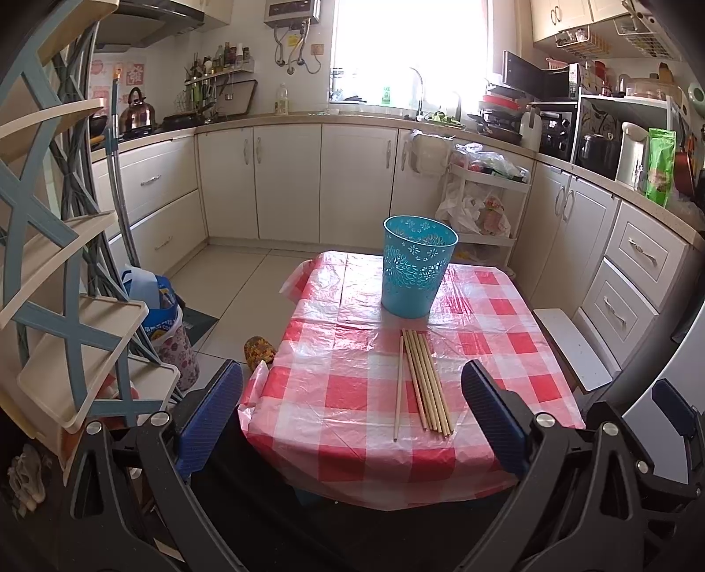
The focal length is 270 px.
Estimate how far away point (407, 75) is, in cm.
147.1
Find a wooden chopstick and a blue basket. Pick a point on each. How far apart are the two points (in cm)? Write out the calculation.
Wooden chopstick: at (400, 376), depth: about 38.9 cm
Blue basket: at (419, 245), depth: about 40.7 cm
Difference across the image: about 20.2 cm
Depth difference = 40.7 - 38.9 = 1.8 cm
Straight-line distance = sqrt(difference across the image^2 + depth difference^2) = sqrt(20.2^2 + 1.8^2) = 20.3 cm
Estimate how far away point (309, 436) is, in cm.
29.5
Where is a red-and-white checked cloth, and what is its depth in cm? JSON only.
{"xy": [317, 416], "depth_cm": 32.3}
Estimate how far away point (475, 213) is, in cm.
106.7
